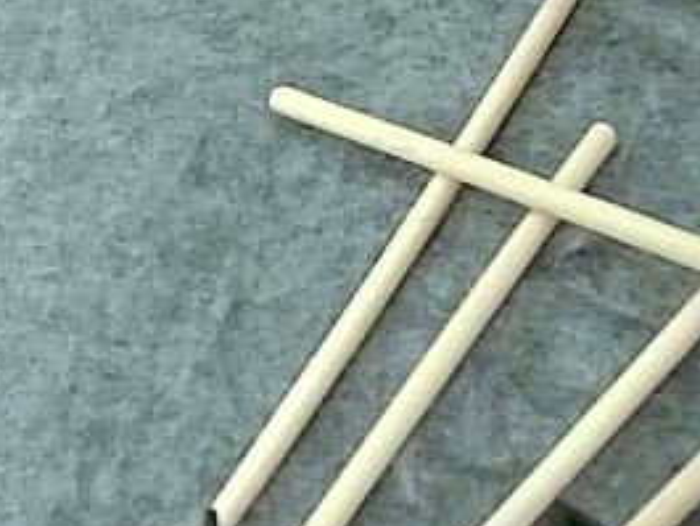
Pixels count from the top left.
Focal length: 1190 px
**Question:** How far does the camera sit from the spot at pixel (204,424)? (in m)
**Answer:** About 0.215 m.

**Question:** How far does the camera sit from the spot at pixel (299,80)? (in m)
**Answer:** About 0.253 m.

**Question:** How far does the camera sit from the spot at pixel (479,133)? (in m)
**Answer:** About 0.237 m.

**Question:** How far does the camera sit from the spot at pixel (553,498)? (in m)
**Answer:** About 0.200 m.

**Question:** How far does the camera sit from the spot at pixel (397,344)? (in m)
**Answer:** About 0.218 m.

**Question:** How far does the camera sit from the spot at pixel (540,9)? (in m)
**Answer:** About 0.253 m.

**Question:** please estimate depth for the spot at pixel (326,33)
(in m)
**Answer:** About 0.258 m.

